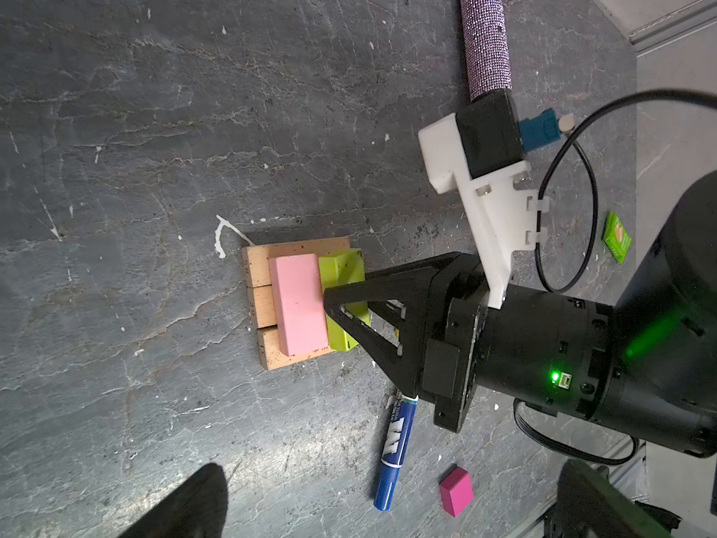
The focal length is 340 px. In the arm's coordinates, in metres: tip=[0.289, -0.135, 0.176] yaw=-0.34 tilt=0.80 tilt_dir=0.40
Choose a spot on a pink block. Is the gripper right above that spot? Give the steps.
Pink block: at (299, 304)
Where the gripper would land: (238, 379)
Error right in the picture: about 0.029 m
Error up in the picture: about 0.047 m
Picture right, in the arm's axes = (cos(yaw), sin(yaw)) = (cos(-0.34), sin(-0.34)) = (0.943, -0.333)
Picture up, in the arm's axes = (-sin(yaw), cos(yaw)) = (0.333, 0.943)
Move = error right * picture right + error up * picture up = 0.029 * (0.943, -0.333) + 0.047 * (0.333, 0.943) = (0.043, 0.035) m
Target = tip + move = (0.289, -0.135) + (0.043, 0.035) = (0.332, -0.100) m
Length of the move = sqrt(0.043^2 + 0.035^2) = 0.055 m
Lined up (within 0.02 m)? 0.055 >= 0.02, so no
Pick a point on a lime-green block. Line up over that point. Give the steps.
Lime-green block: at (342, 270)
Where the gripper would land: (238, 379)
Error right in the picture: about 0.059 m
Error up in the picture: about 0.069 m
Picture right, in the arm's axes = (cos(yaw), sin(yaw)) = (cos(-0.34), sin(-0.34)) = (0.943, -0.333)
Picture up, in the arm's axes = (-sin(yaw), cos(yaw)) = (0.333, 0.943)
Move = error right * picture right + error up * picture up = 0.059 * (0.943, -0.333) + 0.069 * (0.333, 0.943) = (0.079, 0.045) m
Target = tip + move = (0.289, -0.135) + (0.079, 0.045) = (0.368, -0.090) m
Length of the move = sqrt(0.079^2 + 0.045^2) = 0.091 m
Already lined up (within 0.02 m)? 0.091 >= 0.02, so no
